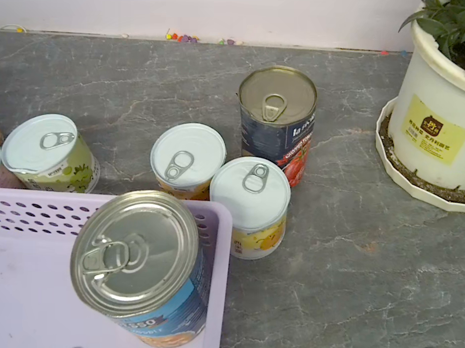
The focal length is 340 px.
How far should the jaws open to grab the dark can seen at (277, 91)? Approximately 6.7 centimeters.
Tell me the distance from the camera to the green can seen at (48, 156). About 33.9 centimeters from the camera.
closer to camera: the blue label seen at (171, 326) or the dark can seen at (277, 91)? Going with the blue label.
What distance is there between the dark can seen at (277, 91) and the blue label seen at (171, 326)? About 20.9 centimeters apart.
